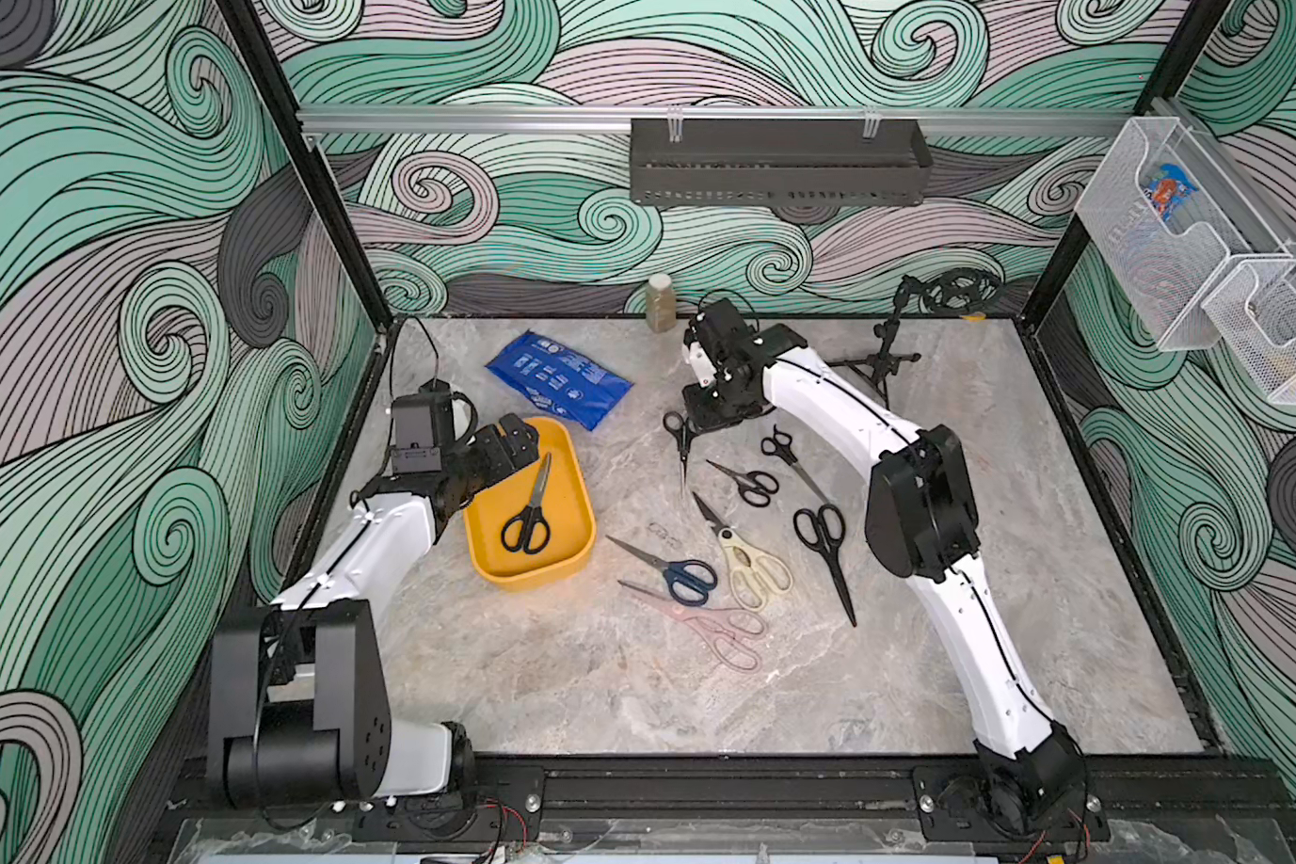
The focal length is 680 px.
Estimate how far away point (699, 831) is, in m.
0.735
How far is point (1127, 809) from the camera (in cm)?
75.6
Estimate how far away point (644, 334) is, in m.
1.220
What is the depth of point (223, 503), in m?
0.849
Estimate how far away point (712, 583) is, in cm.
91.2
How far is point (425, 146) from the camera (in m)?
1.027
